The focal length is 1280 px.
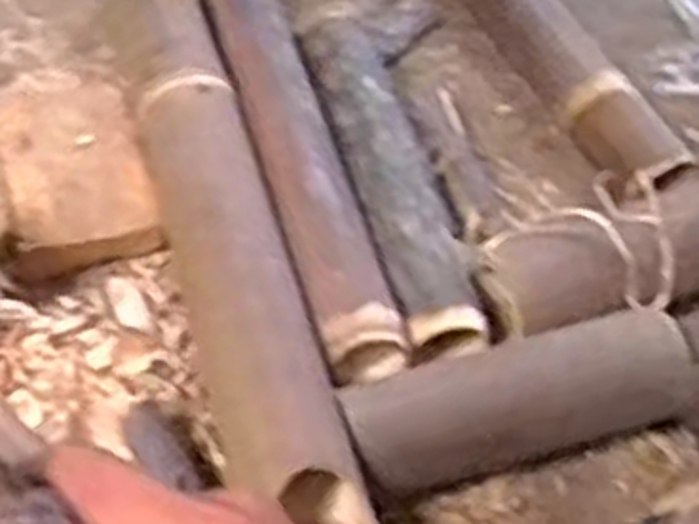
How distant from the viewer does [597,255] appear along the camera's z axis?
936mm

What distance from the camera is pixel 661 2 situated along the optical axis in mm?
1225

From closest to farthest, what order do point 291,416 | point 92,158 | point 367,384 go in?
point 291,416 < point 367,384 < point 92,158

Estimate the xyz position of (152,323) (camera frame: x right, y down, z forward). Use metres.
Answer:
(-0.147, 0.046, 0.944)

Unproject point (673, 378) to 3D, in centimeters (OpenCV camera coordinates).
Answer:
(21.8, 8.0, 89.7)

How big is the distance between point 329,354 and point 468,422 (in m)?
0.12

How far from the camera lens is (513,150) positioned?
1114 mm

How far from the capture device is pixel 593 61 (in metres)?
1.09

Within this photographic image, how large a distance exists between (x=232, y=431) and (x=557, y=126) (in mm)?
438

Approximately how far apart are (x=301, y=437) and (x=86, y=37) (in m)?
0.51

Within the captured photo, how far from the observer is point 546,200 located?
107.6 cm

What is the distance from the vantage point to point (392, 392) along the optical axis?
906mm

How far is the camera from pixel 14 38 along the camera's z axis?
1.12 m

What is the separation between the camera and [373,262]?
929mm

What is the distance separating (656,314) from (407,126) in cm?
26.0

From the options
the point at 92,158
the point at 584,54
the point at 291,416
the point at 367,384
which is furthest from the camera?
the point at 584,54

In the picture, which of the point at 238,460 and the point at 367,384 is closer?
the point at 238,460

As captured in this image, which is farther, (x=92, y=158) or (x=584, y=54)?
(x=584, y=54)

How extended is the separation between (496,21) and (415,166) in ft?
0.74

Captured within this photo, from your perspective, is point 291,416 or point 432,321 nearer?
point 291,416

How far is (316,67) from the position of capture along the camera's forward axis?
104.7 cm

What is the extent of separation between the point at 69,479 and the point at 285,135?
26.90 inches

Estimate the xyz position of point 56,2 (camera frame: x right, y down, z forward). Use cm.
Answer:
(-26.8, -23.8, 115.1)
